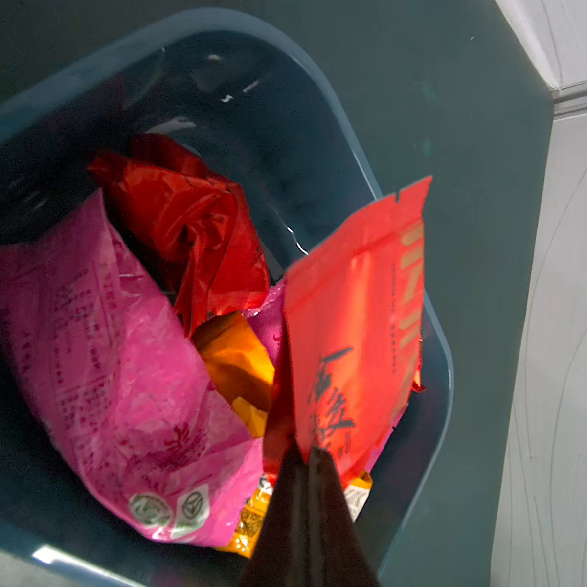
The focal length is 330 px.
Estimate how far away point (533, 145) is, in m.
0.422
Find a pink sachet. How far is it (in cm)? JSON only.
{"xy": [152, 439], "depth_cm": 10.8}
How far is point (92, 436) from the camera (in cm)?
9.5
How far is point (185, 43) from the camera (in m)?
0.094
